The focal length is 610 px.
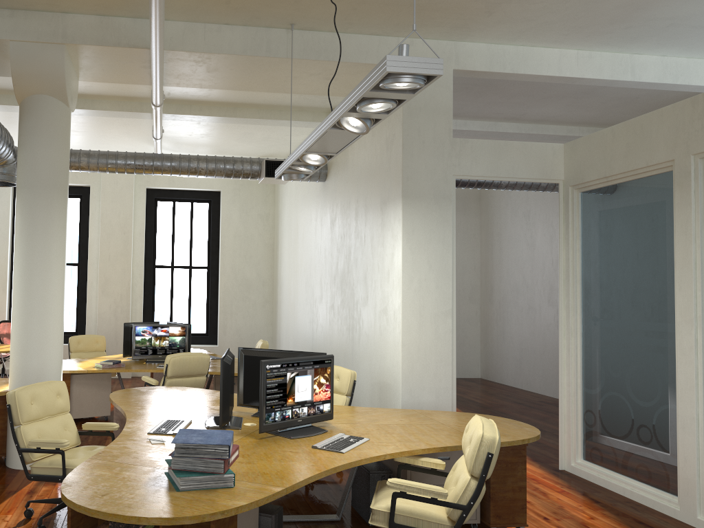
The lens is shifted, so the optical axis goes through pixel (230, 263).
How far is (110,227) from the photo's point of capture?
12.5 metres

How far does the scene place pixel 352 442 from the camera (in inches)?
165

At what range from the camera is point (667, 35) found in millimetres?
6132

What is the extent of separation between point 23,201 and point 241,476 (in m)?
3.88

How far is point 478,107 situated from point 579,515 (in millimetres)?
5601

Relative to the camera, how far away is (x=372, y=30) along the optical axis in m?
6.16

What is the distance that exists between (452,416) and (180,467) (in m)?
2.97

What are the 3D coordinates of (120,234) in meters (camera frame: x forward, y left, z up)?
(12.48, 2.24, 0.61)

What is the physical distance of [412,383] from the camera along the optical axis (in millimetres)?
6145

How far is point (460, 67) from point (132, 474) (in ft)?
17.3

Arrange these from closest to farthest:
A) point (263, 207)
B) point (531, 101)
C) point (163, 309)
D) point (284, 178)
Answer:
point (284, 178)
point (531, 101)
point (263, 207)
point (163, 309)

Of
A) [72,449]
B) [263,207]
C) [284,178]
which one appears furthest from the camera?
[263,207]

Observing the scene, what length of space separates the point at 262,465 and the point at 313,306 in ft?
20.1

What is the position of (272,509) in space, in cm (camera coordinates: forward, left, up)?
(381, -26, -154)

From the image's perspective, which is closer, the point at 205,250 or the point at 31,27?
the point at 31,27

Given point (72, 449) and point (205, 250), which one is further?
point (205, 250)

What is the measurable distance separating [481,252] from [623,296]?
8.15 m

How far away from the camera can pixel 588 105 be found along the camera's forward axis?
8382mm

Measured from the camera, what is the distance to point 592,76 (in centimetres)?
653

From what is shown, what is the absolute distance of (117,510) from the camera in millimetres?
2831

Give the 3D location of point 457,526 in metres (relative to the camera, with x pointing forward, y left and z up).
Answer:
(3.44, -1.28, -1.48)

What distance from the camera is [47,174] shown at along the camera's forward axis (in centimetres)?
611

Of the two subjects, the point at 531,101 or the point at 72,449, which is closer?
the point at 72,449
